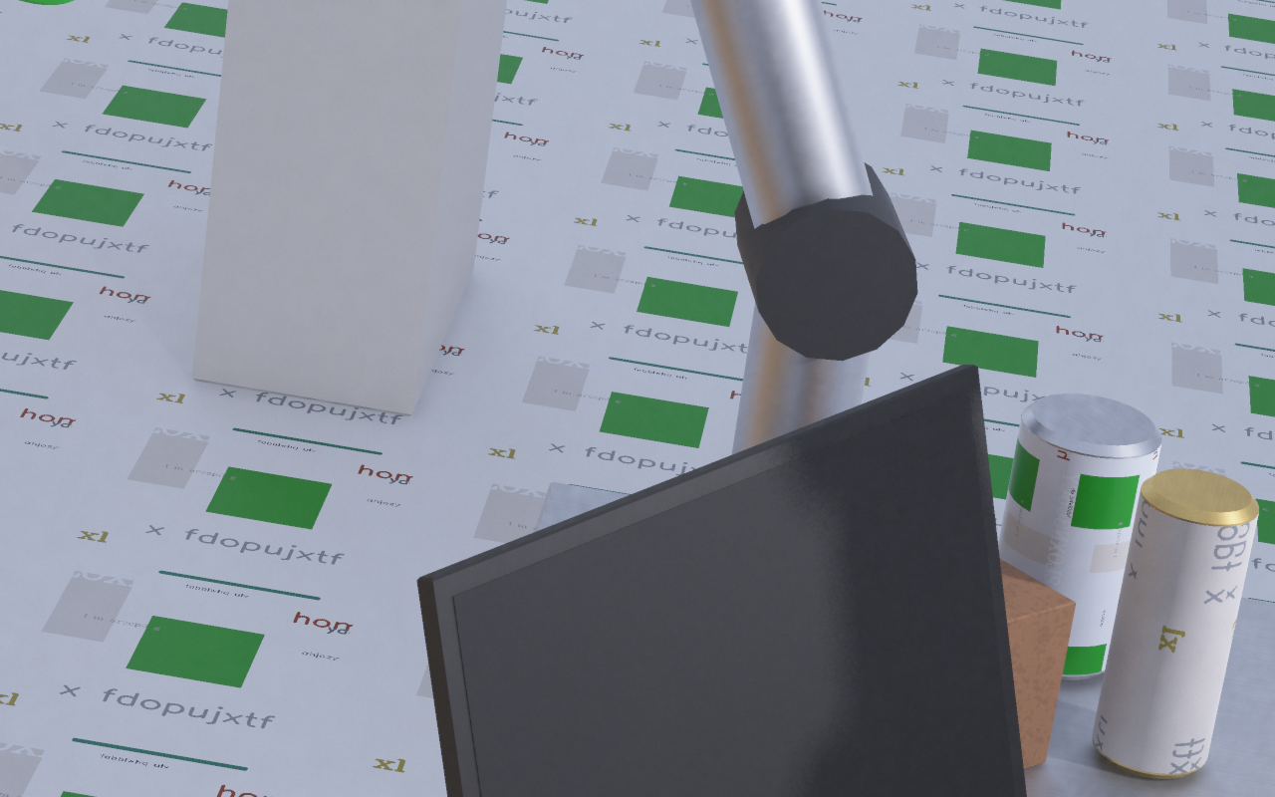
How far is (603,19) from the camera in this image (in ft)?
18.176

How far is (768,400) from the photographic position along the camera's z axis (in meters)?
1.982

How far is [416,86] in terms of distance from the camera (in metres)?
4.138

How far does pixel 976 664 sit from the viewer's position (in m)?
1.767

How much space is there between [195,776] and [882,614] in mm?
1898

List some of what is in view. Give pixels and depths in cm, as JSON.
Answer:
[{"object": "can", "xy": [1174, 623], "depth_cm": 186.1}]

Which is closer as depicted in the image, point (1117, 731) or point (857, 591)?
point (857, 591)

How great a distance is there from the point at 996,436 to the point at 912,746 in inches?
106.77

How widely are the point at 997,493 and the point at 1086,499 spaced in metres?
2.368

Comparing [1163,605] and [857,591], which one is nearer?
[857,591]

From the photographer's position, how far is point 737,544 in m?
1.641

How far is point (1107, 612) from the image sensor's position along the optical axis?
6.442 ft

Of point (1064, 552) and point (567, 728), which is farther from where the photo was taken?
point (1064, 552)

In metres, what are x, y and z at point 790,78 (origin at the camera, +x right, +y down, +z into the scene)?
(0.070, -0.146, 1.910)

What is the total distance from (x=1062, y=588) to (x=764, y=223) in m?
0.219

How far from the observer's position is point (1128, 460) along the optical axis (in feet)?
6.331

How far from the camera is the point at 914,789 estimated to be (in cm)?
173.6

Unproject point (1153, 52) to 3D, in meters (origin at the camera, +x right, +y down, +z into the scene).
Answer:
(0.704, -0.472, 5.723)
